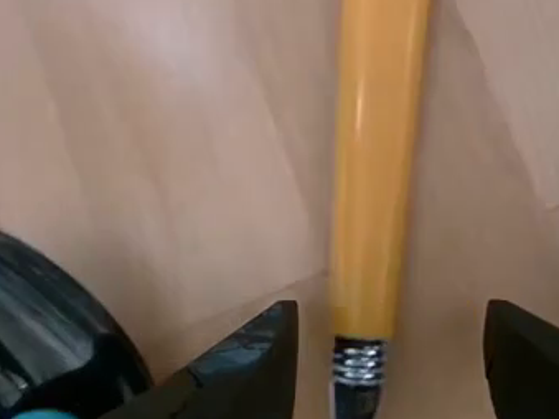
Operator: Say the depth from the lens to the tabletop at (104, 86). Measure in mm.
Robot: 128
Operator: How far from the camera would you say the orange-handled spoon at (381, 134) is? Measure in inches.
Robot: 4.1
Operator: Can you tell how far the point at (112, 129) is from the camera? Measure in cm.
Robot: 12.6
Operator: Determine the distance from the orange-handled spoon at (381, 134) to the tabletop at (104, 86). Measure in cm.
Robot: 6.5
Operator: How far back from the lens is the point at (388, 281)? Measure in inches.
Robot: 4.1
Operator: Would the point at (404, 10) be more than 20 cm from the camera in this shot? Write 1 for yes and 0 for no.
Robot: 0
